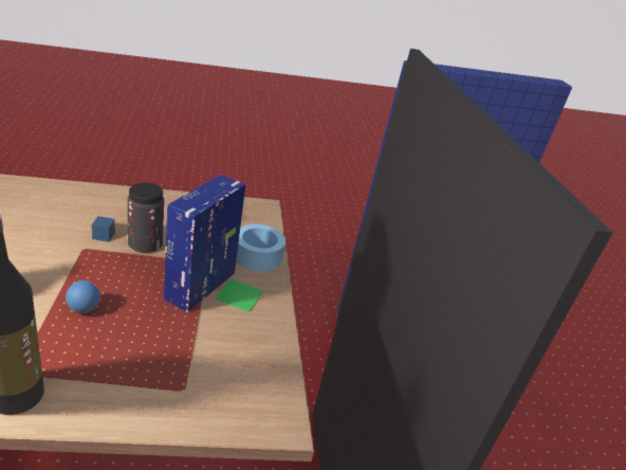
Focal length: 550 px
Compute the depth of the jar at (145, 217) in camera coordinates. Report lengths in cm. Digits only.

106.4

Depth reading at the surface at (227, 440), in cm? Digits only.

77.9

distance from camera to the surface at (325, 299), in cm? Digits only.

245.0

What's the camera's distance to the box at (202, 240), in cm? Digits only.

93.3

Tell me the distance from the viewpoint to the surface at (221, 294). Report lengths in cm. Digits only.

104.5

distance from the jar at (145, 217) to the box at (202, 240), in cm? Digits only.

19.7

Is the surface at (12, 398) further away from the camera than the surface at (45, 312)?

no

What's the range from the camera to the surface at (221, 340), in cm? Digits only.

94.6

